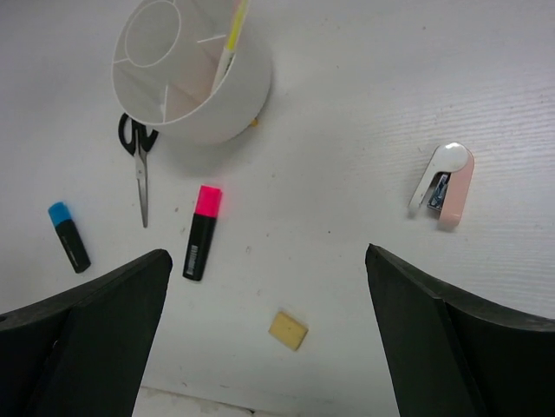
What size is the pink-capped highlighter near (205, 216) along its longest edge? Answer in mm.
about 103 mm
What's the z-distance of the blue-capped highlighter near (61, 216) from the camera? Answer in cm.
about 46 cm
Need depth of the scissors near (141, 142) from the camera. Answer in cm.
about 43 cm
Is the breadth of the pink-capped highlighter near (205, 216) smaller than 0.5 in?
no
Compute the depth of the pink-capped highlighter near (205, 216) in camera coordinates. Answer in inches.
about 15 in
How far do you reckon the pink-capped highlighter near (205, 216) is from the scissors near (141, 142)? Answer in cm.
about 14 cm
